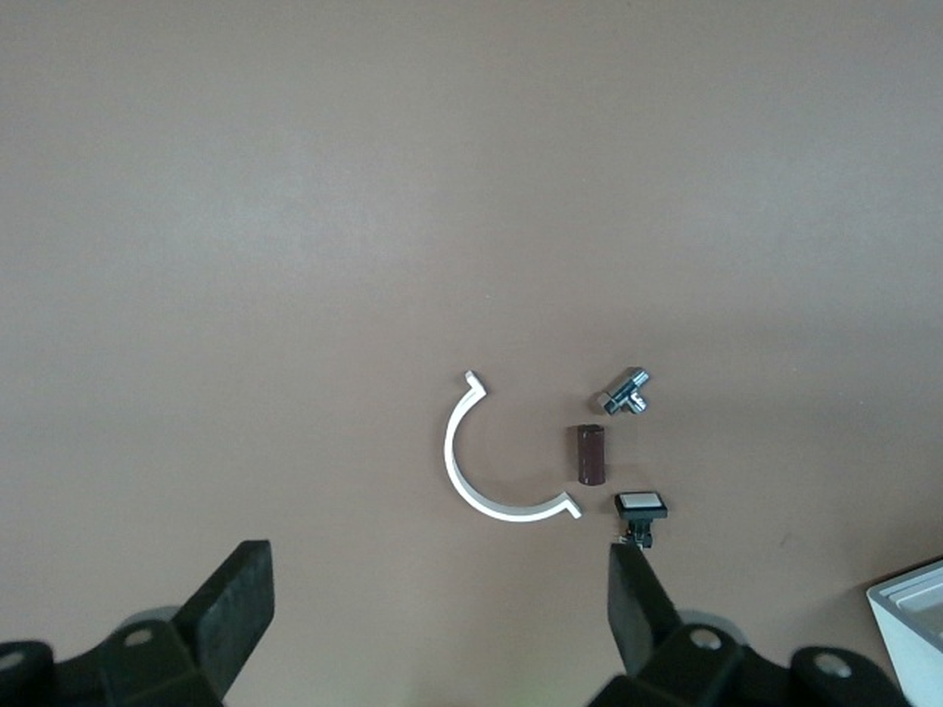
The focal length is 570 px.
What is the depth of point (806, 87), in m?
0.570
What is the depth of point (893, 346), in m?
0.613
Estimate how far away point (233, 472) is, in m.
0.642
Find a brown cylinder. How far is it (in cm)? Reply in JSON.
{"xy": [591, 435], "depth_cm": 60.5}
